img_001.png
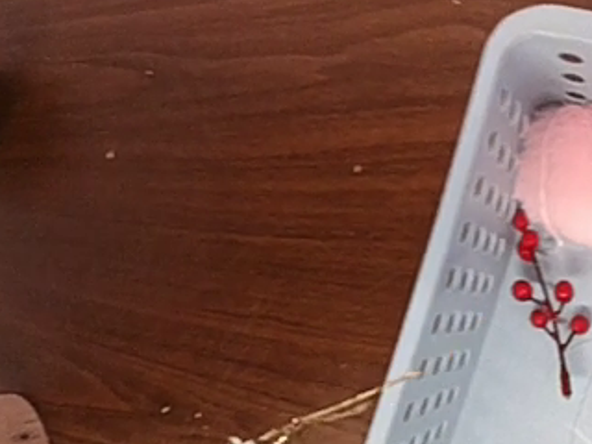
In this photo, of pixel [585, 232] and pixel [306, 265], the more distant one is pixel [306, 265].
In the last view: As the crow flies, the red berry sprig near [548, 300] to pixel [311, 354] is 11 cm.
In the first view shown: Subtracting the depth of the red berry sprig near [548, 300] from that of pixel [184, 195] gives 10 cm.
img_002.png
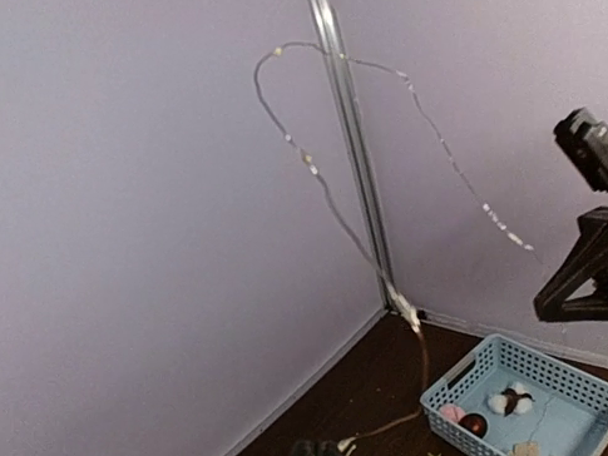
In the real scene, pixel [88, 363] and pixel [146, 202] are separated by 26 cm, point to point.
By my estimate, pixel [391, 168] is 87 cm from the camera.
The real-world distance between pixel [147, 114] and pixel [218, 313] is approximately 35 cm.
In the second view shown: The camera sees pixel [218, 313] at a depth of 71 cm.
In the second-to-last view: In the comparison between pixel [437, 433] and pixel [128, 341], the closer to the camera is pixel [437, 433].
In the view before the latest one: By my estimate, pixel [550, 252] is 24 cm from the camera.
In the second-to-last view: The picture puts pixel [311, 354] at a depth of 29 cm.
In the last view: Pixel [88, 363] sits 55 cm from the camera.
